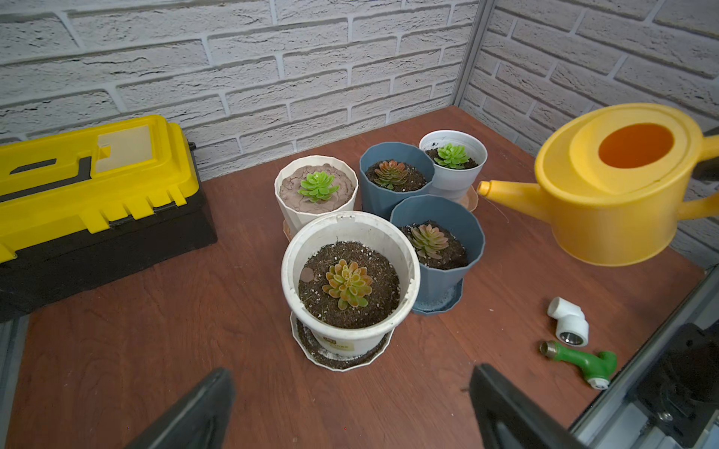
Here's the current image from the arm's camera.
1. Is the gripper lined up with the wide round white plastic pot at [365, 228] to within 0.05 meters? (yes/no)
no
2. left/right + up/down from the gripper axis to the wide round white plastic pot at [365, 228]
right by 0.017 meters, down by 0.073 meters
